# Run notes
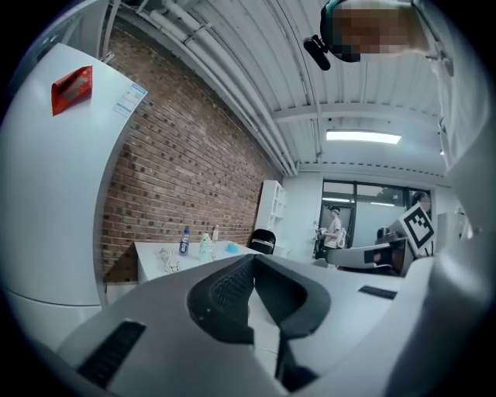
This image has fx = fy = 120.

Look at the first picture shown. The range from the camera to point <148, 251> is 2.1ft.
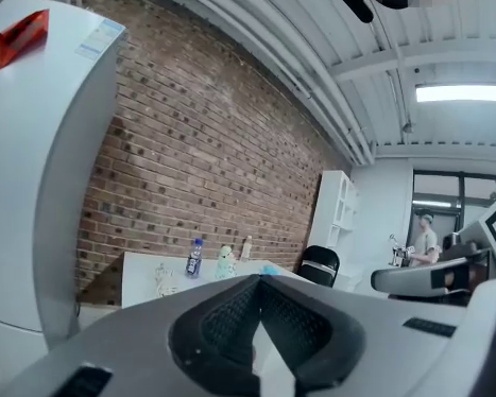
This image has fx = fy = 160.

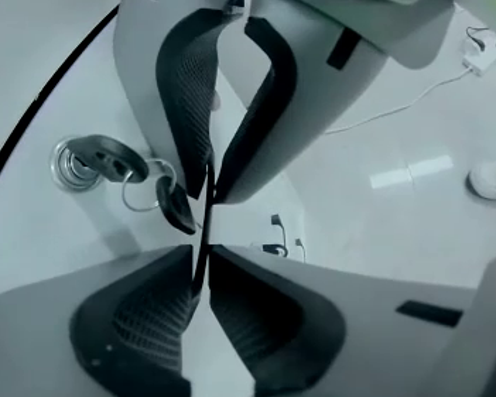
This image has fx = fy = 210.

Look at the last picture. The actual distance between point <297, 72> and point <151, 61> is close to 0.2ft.
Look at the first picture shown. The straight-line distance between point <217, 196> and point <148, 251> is 3.0ft.
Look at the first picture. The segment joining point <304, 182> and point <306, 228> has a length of 4.0ft.
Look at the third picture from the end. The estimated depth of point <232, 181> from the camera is 5.3ft.
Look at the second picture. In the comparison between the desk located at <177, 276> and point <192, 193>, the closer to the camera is the desk located at <177, 276>.
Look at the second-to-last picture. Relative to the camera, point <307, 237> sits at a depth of 6.3ft.
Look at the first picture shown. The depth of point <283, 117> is 5.0ft.
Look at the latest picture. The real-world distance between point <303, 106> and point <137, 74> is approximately 0.3ft.
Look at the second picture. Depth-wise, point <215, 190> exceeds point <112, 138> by 1.4ft.
